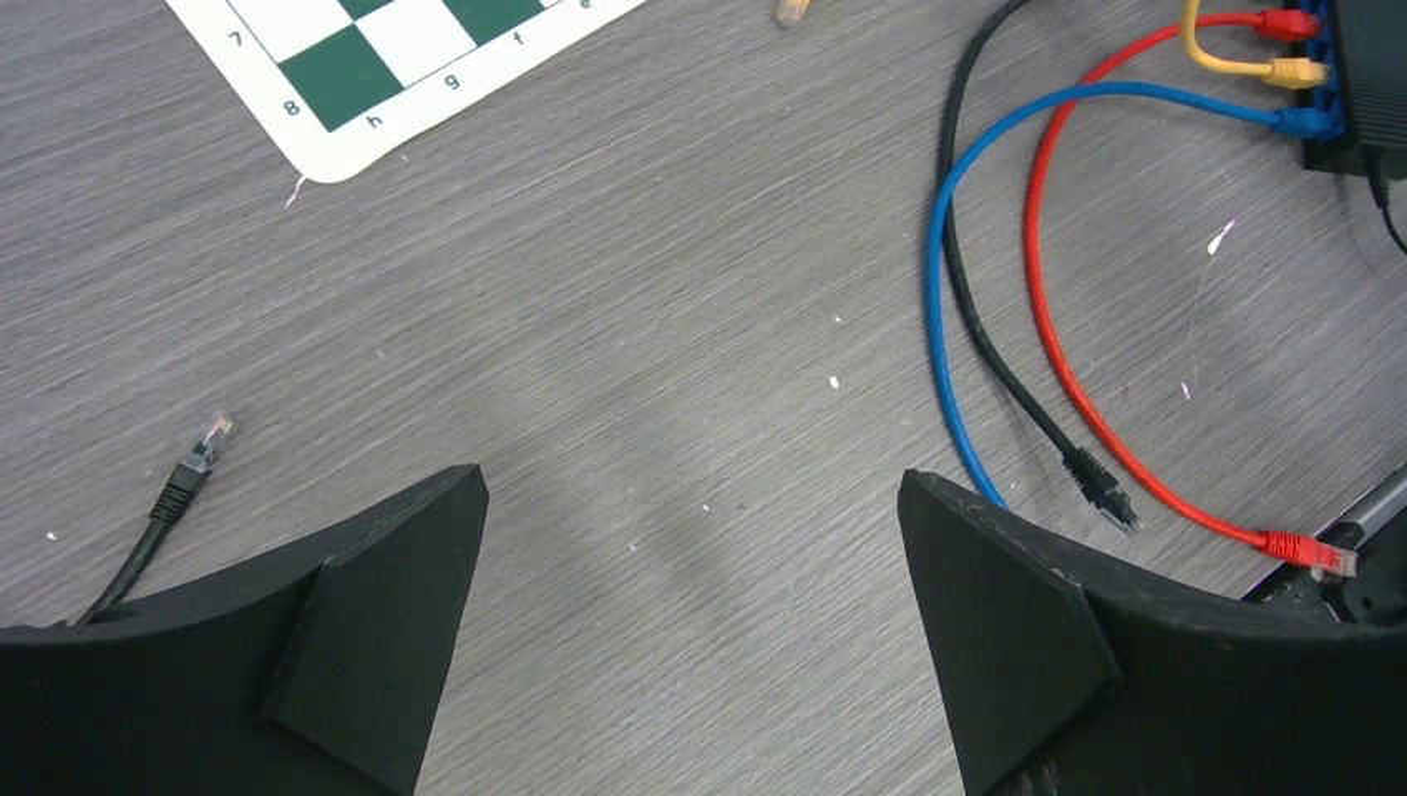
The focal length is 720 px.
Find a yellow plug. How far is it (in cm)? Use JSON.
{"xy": [1296, 73], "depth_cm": 38.2}
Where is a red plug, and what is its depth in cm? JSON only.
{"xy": [1296, 548], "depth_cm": 33.6}
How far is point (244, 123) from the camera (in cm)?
29.2
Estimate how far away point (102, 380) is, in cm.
26.7
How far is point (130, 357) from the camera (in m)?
0.270
